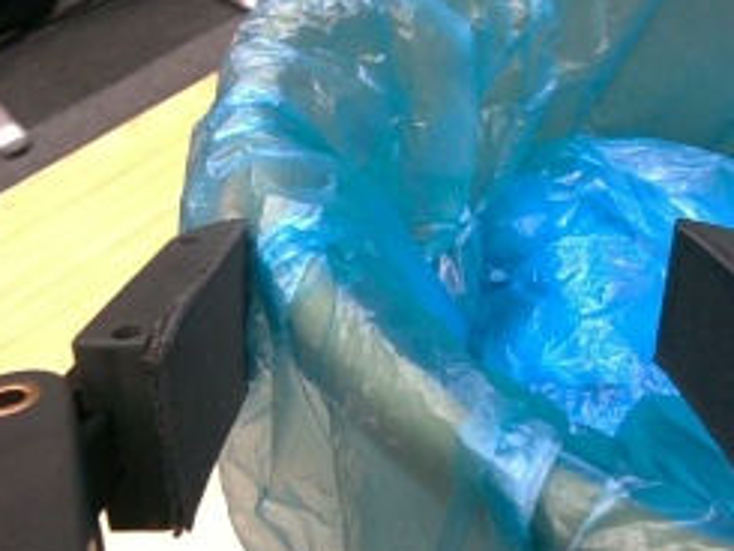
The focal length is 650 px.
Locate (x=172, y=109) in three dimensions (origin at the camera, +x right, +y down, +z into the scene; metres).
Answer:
(-0.140, -0.121, 0.479)

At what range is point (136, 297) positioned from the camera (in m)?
0.08

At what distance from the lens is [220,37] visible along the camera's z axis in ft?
6.00

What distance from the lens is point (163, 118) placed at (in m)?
0.47

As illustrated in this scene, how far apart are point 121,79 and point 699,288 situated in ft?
6.12

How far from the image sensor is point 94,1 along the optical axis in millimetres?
2064

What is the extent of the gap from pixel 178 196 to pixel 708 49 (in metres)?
0.31

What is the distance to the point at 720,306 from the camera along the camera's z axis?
0.09m

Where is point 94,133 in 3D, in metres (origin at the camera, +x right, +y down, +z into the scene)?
(-0.658, -0.347, 1.613)

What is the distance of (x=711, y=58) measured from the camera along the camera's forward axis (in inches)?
9.39

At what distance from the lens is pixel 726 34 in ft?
0.76

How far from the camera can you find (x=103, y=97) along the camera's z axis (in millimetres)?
1709

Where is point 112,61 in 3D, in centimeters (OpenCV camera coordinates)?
(-69.5, -58.9, 181.3)

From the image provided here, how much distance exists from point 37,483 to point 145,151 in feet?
1.39

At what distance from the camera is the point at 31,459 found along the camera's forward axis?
0.06 metres
